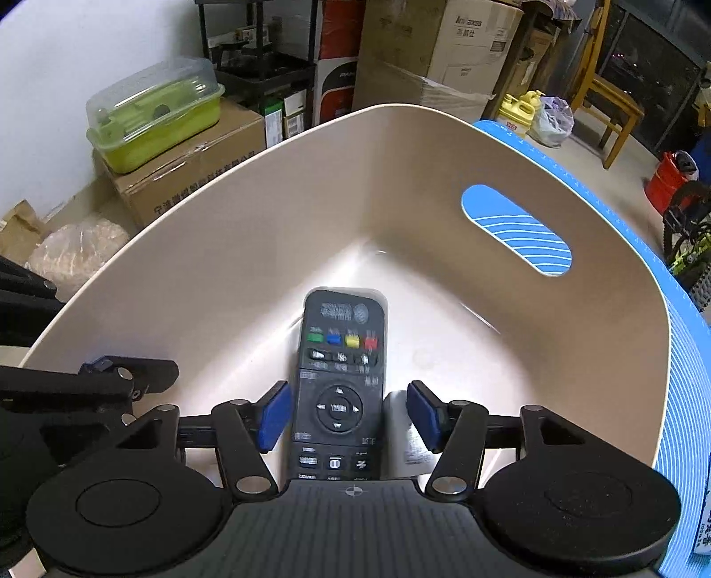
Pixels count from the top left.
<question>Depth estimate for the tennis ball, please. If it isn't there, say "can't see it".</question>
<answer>can't see it</answer>
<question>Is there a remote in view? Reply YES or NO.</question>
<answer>YES</answer>
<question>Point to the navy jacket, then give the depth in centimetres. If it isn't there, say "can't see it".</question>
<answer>can't see it</answer>
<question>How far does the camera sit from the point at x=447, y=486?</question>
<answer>6cm</answer>
